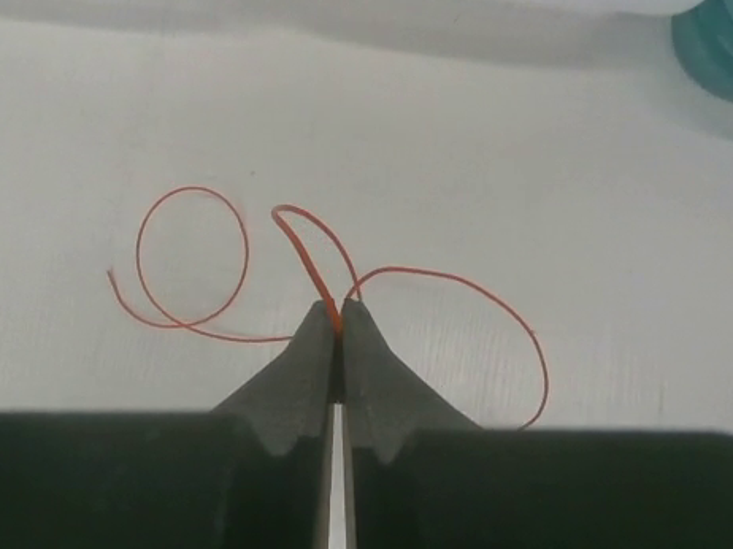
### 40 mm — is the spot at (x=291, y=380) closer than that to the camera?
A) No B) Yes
A) No

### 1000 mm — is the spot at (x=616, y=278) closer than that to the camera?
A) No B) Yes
B) Yes

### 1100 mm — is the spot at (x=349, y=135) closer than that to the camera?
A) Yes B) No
A) Yes

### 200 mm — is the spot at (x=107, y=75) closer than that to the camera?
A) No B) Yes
A) No

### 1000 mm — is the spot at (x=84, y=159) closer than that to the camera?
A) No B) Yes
B) Yes

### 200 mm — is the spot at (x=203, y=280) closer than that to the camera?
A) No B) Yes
A) No

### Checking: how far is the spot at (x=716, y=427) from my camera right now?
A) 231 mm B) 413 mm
B) 413 mm

